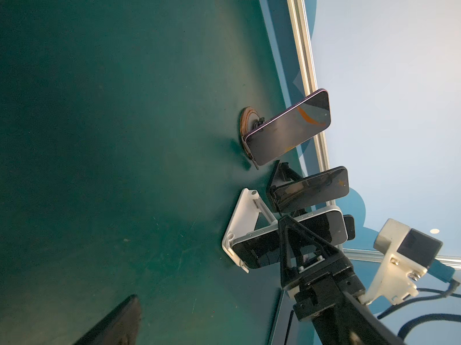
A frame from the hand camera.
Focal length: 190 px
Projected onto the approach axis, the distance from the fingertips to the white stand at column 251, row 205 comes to 20.9 cm.
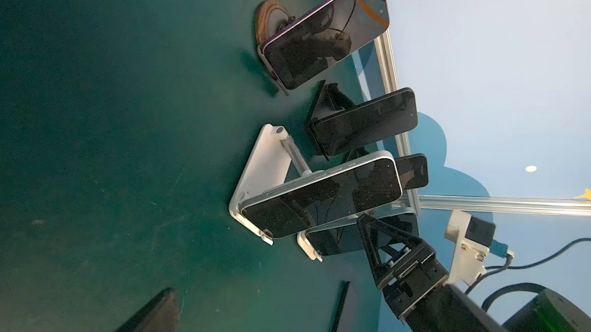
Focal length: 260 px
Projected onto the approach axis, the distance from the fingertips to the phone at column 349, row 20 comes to 23.7 cm.
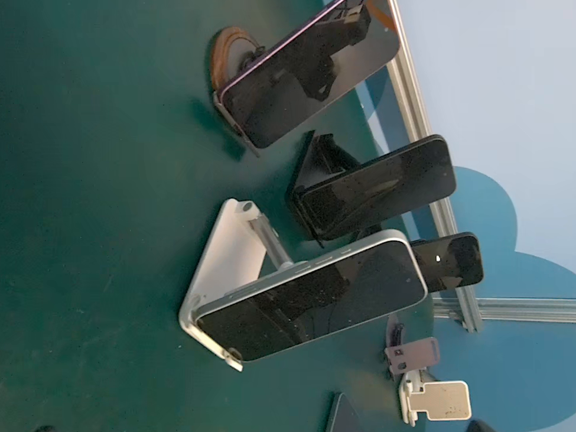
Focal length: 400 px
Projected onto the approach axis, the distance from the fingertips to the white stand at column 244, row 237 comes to 21.5 cm.
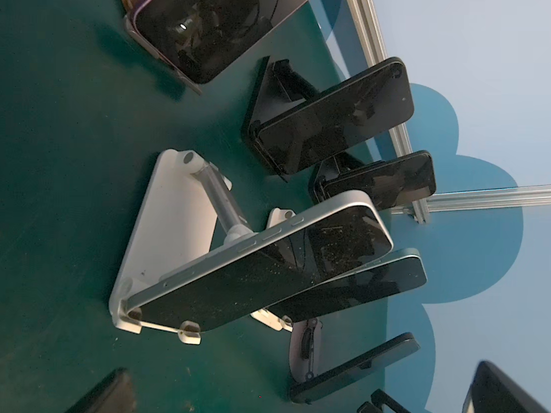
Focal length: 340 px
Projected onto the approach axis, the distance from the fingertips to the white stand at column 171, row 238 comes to 12.1 cm.
